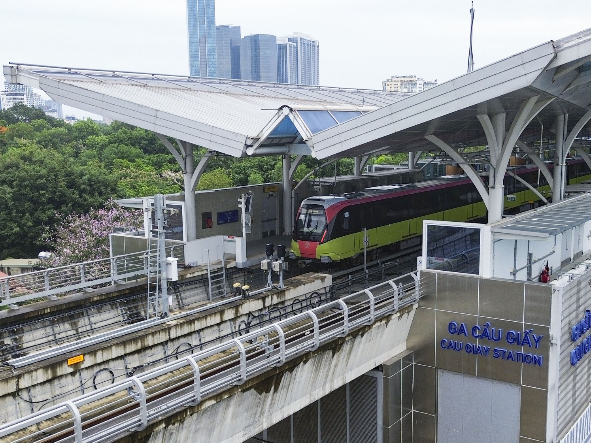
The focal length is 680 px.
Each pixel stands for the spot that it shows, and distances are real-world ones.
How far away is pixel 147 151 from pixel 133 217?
3443 cm

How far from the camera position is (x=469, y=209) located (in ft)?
96.1

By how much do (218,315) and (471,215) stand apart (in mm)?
15618

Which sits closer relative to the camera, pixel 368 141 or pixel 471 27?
pixel 368 141

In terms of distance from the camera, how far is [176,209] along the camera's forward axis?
2166 centimetres

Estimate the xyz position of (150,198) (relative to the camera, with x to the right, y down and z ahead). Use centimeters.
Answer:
(-361, -56, 1720)

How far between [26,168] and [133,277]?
83.0 feet

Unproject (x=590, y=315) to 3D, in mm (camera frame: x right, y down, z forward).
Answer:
(7465, 2392, 16880)

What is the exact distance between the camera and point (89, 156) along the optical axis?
61.5 meters

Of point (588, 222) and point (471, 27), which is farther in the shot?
point (471, 27)

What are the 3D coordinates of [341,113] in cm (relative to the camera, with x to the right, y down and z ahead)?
(155, -362, 2293)

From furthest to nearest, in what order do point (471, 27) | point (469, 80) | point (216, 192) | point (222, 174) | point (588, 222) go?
point (222, 174), point (471, 27), point (216, 192), point (588, 222), point (469, 80)

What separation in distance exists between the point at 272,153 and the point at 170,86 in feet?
25.8

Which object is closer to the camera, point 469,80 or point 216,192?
point 469,80

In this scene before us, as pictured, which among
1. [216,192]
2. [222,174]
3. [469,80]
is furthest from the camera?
[222,174]

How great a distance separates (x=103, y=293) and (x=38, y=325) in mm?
2187

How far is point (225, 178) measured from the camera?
51.8 m

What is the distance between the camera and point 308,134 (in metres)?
18.9

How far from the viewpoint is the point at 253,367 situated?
11.9 m

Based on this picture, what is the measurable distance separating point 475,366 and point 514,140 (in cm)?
560

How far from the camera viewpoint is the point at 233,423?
11769 millimetres

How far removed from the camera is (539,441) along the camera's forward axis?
49.5 feet

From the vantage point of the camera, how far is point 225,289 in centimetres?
1958
